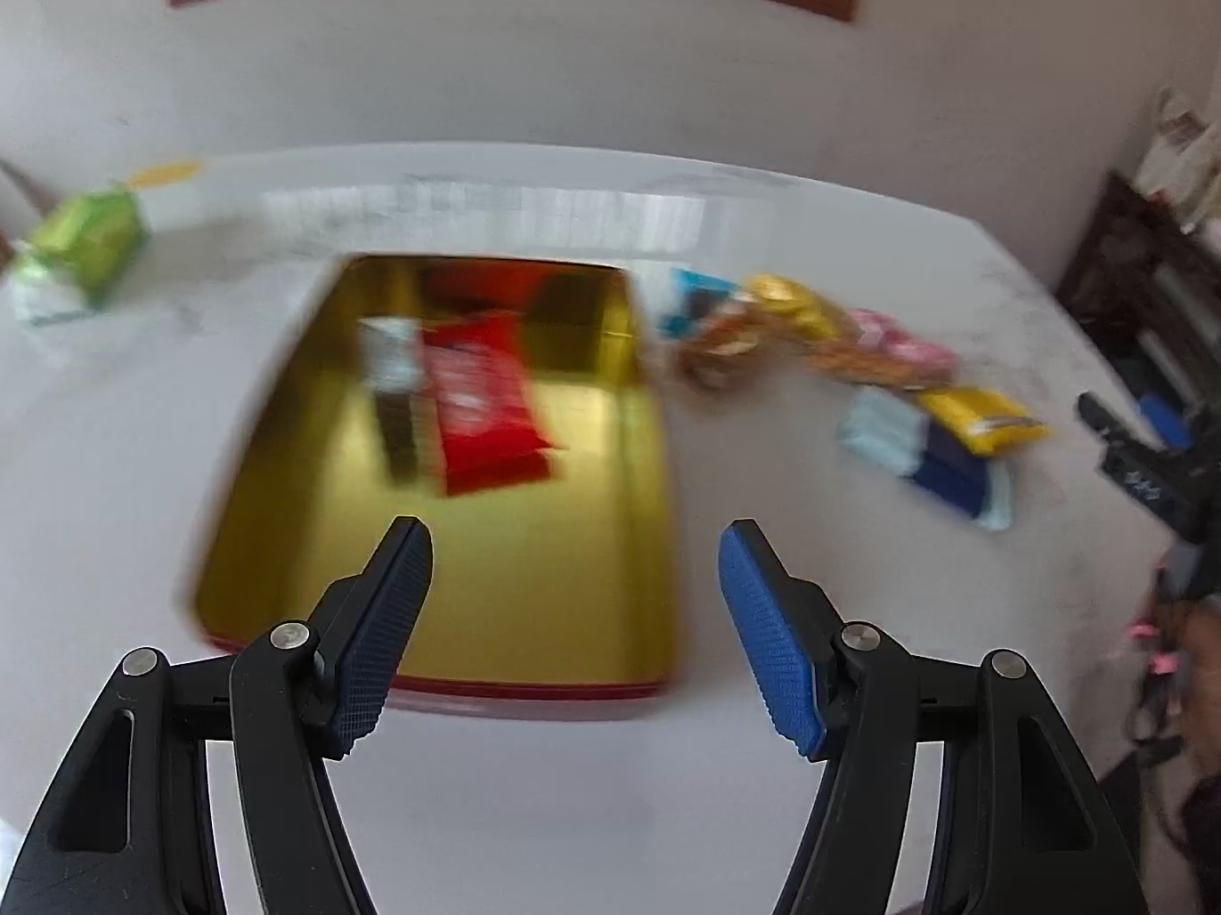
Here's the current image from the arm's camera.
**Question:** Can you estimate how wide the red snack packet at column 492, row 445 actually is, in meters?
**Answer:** Approximately 0.047m.

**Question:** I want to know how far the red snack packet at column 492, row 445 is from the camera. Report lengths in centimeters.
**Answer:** It's roughly 26.2cm from the lens.

